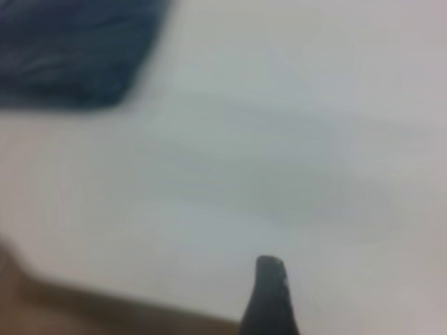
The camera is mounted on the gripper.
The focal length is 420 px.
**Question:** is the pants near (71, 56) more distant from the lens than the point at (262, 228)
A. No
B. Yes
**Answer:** B.

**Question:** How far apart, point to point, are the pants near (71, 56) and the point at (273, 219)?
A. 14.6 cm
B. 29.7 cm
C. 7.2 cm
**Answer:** B.

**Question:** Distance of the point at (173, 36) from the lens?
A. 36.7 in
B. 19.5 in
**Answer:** B.

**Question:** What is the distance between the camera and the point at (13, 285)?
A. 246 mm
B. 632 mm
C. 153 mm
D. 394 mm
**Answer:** D.

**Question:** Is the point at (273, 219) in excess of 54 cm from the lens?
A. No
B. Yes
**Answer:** A.

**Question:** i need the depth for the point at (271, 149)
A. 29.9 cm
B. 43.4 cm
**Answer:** B.

